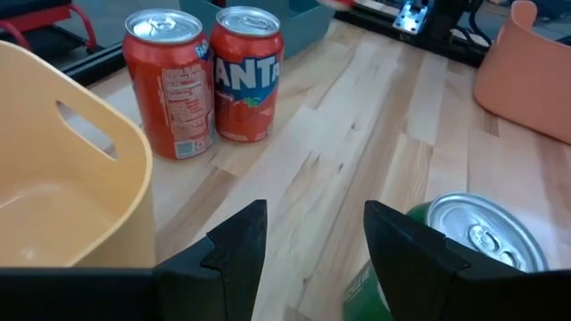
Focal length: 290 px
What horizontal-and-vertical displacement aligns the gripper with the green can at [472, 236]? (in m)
Right: 0.072 m, down: 0.019 m
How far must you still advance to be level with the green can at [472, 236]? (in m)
0.013 m
